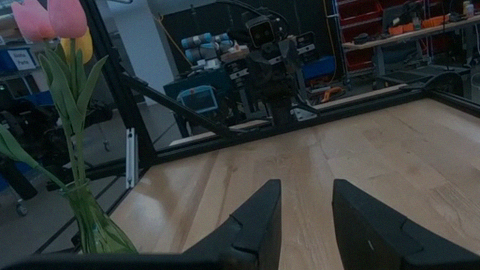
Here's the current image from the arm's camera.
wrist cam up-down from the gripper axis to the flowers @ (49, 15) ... Up: 6.6 cm.
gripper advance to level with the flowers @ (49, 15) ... 23.0 cm.
